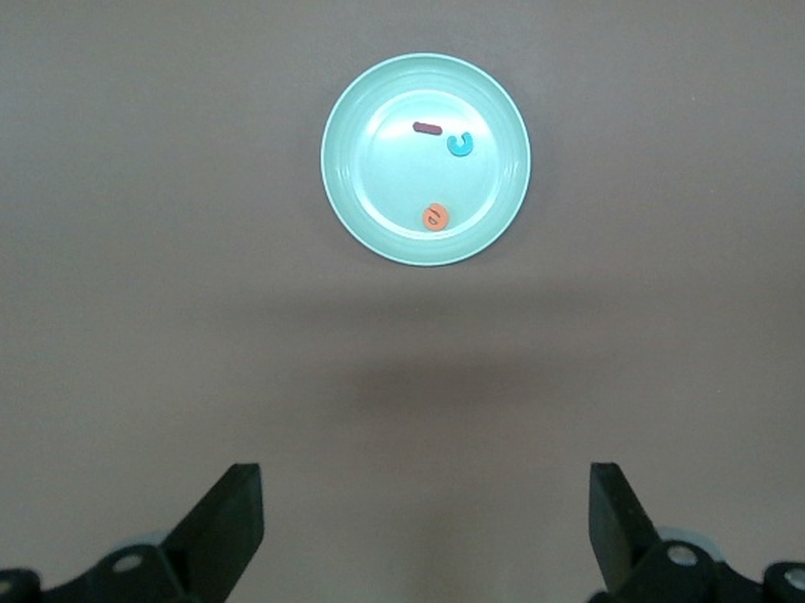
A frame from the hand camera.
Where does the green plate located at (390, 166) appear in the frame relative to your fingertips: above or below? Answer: above
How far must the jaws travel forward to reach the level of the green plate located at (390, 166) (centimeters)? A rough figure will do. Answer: 39 centimeters
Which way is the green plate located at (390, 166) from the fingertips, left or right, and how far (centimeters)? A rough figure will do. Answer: 6 centimeters to the left
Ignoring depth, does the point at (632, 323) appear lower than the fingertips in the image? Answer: no
